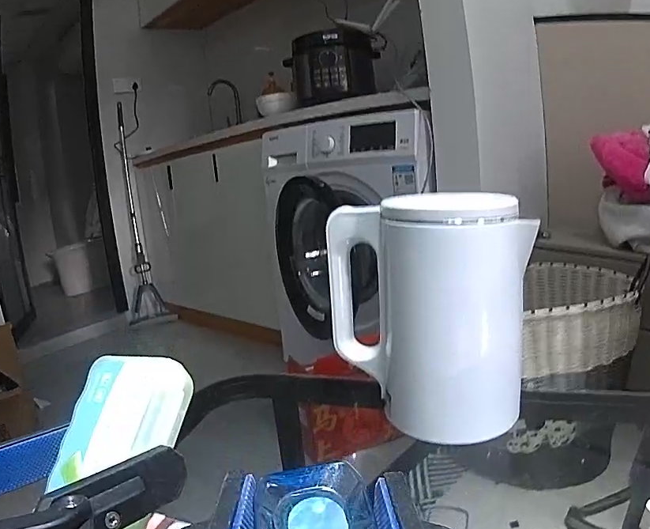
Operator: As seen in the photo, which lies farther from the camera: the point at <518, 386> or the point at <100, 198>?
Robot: the point at <100, 198>
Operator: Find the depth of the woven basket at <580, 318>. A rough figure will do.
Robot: 81 cm
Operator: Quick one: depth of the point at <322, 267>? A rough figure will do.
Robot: 149 cm
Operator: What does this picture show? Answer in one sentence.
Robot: A white electric kettle stands on a dark glass table with a gripper in front of it, and behind it are a front-loading appliance with a round door, a counter with a dark cooker on top, and a pale woven basket.
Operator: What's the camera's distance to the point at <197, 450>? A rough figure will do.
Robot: 46 cm
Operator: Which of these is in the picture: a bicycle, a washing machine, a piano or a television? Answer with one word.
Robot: Washing machine
